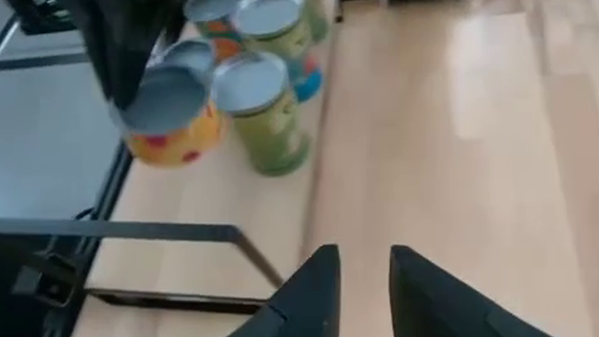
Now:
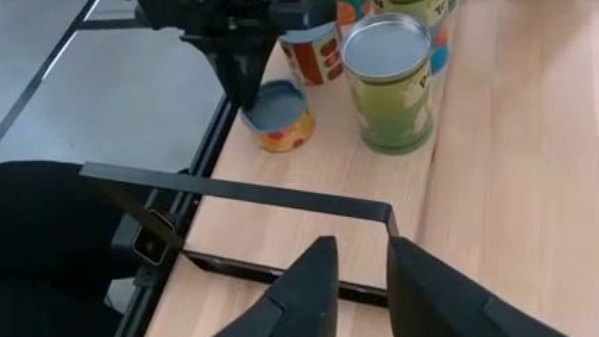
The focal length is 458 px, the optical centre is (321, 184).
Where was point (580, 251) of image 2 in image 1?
[445, 242]
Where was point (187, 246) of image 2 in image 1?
[92, 285]
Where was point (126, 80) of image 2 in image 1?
[43, 119]
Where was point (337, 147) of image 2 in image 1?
[226, 174]
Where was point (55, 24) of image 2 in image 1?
out of view
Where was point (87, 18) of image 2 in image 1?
out of view
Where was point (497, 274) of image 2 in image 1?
[378, 272]
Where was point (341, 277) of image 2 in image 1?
[234, 294]
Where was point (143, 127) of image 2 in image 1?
[65, 166]
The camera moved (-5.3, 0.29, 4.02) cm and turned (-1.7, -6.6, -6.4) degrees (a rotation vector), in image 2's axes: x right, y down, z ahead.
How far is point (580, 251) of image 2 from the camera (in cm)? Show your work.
Match in image 1: (445, 242)
Lens distortion: small
With the camera's turn undone = (445, 242) rotated by (1.7, 6.6, 6.4) degrees = (496, 247)
Parallax in x = 496 - 580 = -84 px
Pixels from centre = 496 - 321 = 175 px
Depth = (focal length · move right - pixels from centre · move ahead) / parallax = (458 · (-5.3) - 175 · 4.02) / (-84) = (-2427.4 - 703.5) / (-84) = -3130.9 / (-84) = 37.3 cm
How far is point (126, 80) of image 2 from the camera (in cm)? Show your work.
Match in image 1: (43, 119)
Lens distortion: small
With the camera's turn undone = (43, 119) rotated by (1.7, 6.6, 6.4) degrees = (118, 83)
Parallax in x = 118 - 126 = -8 px, too small to triangulate
Estimated depth ≈ 188.5 cm
